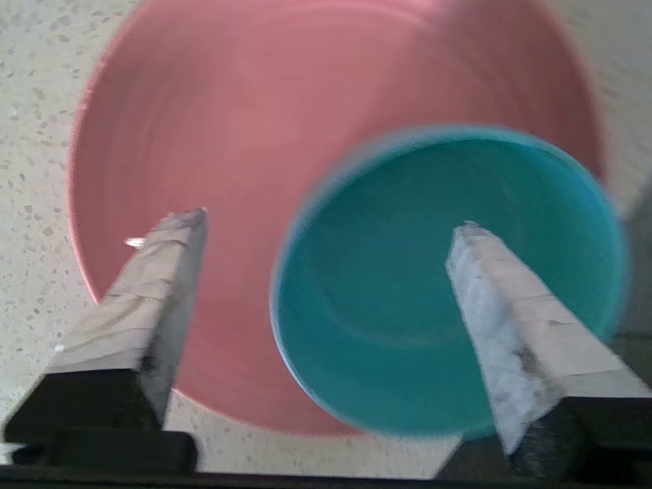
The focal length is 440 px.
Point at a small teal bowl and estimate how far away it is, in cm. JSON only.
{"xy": [394, 299], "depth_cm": 19.7}
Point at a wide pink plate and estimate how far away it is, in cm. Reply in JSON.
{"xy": [231, 136], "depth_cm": 17.5}
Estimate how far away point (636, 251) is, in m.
0.432
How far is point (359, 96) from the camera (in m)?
0.176
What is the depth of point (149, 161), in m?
0.171
